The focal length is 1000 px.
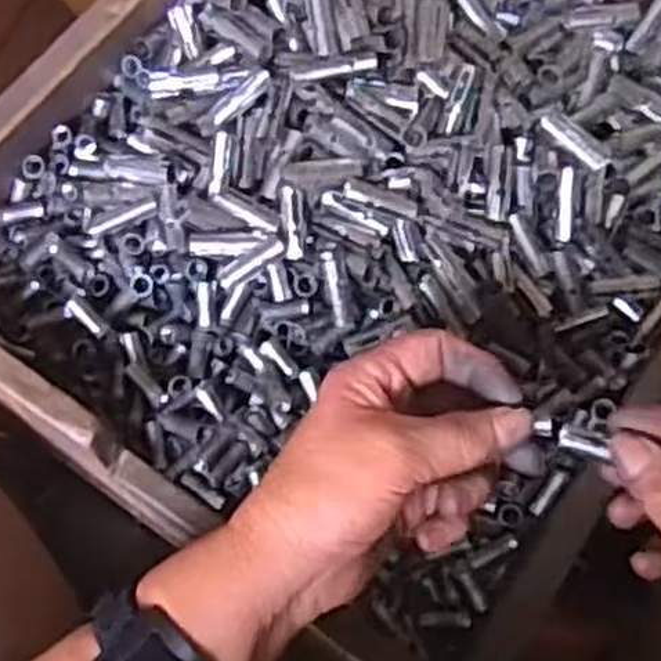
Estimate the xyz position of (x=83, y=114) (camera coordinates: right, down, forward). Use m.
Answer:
(-0.134, -0.117, 0.532)

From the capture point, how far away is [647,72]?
553 millimetres

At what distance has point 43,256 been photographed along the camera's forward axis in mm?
512

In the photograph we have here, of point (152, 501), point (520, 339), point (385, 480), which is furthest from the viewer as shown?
point (520, 339)

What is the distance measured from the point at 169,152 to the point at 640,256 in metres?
0.25

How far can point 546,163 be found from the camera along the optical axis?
0.52 m

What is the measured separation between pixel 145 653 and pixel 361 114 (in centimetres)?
28.0

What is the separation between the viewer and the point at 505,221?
516mm

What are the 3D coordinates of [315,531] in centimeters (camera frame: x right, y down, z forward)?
(-0.6, 7.6, 38.2)

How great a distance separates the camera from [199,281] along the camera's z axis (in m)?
0.51

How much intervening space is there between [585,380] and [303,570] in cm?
21.9

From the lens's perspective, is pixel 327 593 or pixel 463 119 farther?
pixel 463 119

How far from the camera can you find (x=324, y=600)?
1.320 feet

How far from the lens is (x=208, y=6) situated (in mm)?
531

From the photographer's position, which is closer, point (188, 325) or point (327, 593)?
point (327, 593)

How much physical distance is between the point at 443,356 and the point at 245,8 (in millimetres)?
224

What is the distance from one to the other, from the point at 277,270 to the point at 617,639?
1.171 feet

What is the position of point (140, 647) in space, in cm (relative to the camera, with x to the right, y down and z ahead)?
(-7.1, 11.7, 36.7)

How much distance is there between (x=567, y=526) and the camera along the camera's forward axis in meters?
0.48

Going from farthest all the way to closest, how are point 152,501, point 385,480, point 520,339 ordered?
point 520,339
point 152,501
point 385,480

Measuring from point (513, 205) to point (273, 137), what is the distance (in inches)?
5.02

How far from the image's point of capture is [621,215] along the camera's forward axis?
53.4 cm
